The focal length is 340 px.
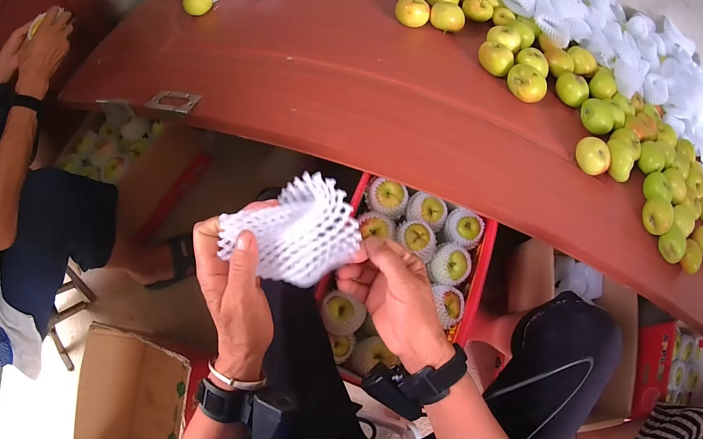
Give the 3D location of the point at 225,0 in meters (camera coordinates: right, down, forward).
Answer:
(-0.261, -0.509, 0.607)

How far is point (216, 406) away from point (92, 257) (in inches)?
17.26

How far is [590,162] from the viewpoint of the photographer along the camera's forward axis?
427 mm

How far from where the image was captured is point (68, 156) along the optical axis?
0.612 meters

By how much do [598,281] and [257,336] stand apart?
80.9 centimetres

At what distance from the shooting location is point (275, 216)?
0.836ft

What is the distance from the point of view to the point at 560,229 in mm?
416

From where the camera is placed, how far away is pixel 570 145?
47.4 cm

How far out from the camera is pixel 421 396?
270 millimetres

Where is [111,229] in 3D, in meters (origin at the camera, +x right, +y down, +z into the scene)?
(-0.427, 0.004, 0.494)

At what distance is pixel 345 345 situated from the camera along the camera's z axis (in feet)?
1.914

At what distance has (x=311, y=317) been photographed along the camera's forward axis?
1.368 ft

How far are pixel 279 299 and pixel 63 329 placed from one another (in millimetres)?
880

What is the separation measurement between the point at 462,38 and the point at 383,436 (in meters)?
0.868

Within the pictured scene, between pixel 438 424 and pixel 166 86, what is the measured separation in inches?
25.69

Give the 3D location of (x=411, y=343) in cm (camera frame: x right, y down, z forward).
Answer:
(5.3, 10.4, 27.0)

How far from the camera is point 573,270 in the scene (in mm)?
705
